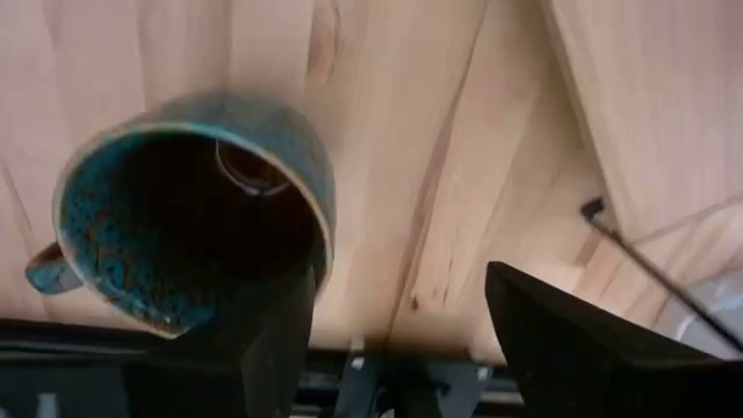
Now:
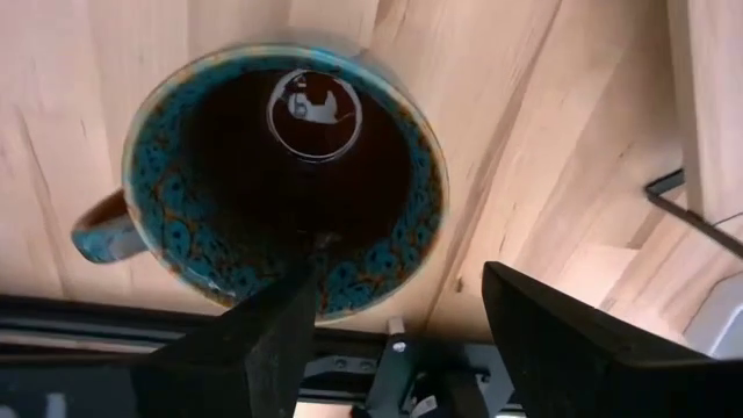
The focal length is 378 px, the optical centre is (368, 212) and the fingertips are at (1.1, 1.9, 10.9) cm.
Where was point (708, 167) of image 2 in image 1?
[618, 196]
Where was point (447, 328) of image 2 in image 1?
[406, 344]
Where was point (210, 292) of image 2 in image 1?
[142, 318]
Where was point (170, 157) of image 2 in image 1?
[99, 205]
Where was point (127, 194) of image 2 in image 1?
[59, 239]
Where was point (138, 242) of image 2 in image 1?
[75, 276]
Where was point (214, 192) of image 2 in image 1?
[153, 228]
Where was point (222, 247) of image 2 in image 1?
[157, 278]
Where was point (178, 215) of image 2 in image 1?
[112, 252]
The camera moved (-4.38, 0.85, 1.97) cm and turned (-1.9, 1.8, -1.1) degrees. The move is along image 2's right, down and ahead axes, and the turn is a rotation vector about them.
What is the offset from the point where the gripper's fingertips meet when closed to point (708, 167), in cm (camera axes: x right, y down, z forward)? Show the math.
In image 1: (618, 196)
Lens distortion: small
Without the rotation = (618, 196) rotated by (1.9, -1.8, 1.1) degrees = (602, 188)
Disparity in x = 602 − 708 = -106 px
Pixels from centre = 602 − 368 = 234 px
Depth = (focal length × move right − pixels from centre × move ahead) ÷ disparity = (378 × (-4.38) − 234 × 1.97) ÷ (-106) = (-1655.64 − 460.98) ÷ (-106) = -2116.62 ÷ (-106) = 20.0 cm
Right of the camera ≈ 18.2 cm
Down from the camera ≈ -2.4 cm
Offset = (right, down, depth) − fingertips = (18.2, -2.4, 20.0) − (1.1, 1.9, 10.9) = (17.1, -4.3, 9.1) cm
If I closed now, would that point be between the fingertips? no
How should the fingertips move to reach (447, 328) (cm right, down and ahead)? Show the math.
In image 1: (406, 344)
Lens distortion: small
Without the rotation = (406, 344) rotated by (1.9, -1.8, 1.1) degrees = (391, 330)
Disparity in x = 391 − 447 = -56 px
Pixels from centre = 391 − 368 = 23 px
Depth = (focal length × move right − pixels from centre × move ahead) ÷ disparity = (378 × (-4.38) − 23 × 1.97) ÷ (-56) = (-1655.64 − 45.31) ÷ (-56) = -1700.95 ÷ (-56) = 30.4 cm
Right of the camera = (x − centre x) × depth ÷ focal length = (447 − 368) × 30.4 ÷ 378 = 6.4 cm
Down from the camera = (y − centre y) × depth ÷ focal length = (328 − 212) × 30.4 ÷ 378 = 9.3 cm
Offset = (right, down, depth) − fingertips = (6.4, 9.3, 30.4) − (1.1, 1.9, 10.9) = (5.3, 7.4, 19.5) cm
If I closed now, would that point be between the fingertips? no
